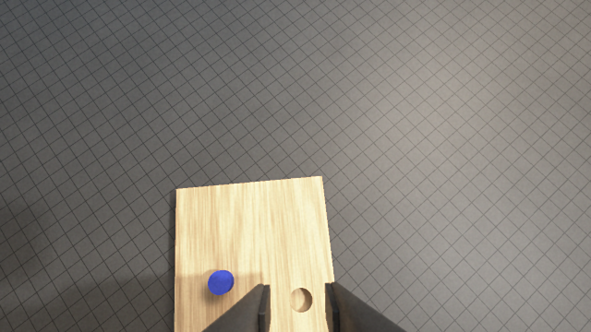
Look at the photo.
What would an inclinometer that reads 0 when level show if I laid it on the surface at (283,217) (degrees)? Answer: approximately 0°
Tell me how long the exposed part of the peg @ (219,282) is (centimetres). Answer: approximately 1 cm
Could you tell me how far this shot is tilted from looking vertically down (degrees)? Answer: approximately 16°
